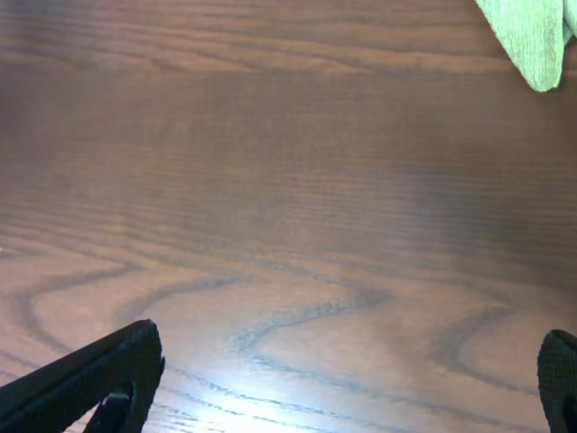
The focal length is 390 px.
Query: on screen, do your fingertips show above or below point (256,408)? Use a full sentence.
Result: The fingertips appear above point (256,408) in the image.
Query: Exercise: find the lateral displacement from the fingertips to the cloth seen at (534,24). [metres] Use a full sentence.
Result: The side-to-side move that centers the gripper on the cloth seen at (534,24) is 0.131 m right.
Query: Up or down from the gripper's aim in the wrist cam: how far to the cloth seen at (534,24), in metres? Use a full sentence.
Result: In the tool frame, the up-or-down offset from the tool line to the cloth seen at (534,24) is 0.080 m up.
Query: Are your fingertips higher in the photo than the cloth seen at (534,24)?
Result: No.
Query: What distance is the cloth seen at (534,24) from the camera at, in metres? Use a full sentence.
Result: Along the camera's viewing axis, the cloth seen at (534,24) is 0.275 m out.
